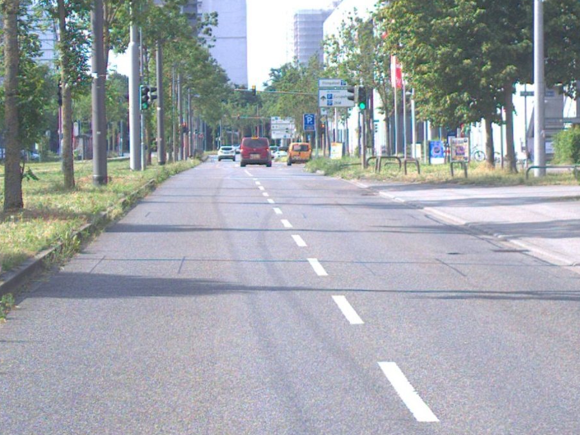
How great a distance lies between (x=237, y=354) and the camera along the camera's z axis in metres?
15.1

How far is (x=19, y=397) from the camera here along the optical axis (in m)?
12.6

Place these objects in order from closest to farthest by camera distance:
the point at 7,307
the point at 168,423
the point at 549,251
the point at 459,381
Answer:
the point at 168,423, the point at 459,381, the point at 7,307, the point at 549,251

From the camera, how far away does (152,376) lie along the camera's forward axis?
13.8 metres

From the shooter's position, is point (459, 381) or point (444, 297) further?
point (444, 297)

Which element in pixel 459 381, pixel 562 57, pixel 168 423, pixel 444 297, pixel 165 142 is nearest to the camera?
pixel 168 423

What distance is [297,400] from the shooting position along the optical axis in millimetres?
12538

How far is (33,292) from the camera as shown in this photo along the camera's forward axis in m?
20.2

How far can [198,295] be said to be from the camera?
67.4 ft

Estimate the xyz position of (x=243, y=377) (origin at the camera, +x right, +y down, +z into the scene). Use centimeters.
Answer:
(-29, 99, 1373)

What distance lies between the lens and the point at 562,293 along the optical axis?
844 inches

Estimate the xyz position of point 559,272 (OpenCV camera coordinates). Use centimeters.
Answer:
(301, 61, 2488)

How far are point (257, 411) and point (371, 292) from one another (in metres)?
9.12

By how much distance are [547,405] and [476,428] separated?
47.2 inches

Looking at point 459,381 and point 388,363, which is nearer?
point 459,381

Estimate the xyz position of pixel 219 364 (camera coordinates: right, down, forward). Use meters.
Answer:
(-0.46, 0.96, 14.45)

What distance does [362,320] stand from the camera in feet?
58.7

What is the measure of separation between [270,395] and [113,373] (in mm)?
1451

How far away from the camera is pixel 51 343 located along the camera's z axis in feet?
51.3

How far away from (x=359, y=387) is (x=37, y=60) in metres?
21.6

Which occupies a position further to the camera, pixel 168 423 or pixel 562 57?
pixel 562 57

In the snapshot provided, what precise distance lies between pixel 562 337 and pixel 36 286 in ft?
19.7

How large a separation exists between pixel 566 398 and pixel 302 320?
5221mm
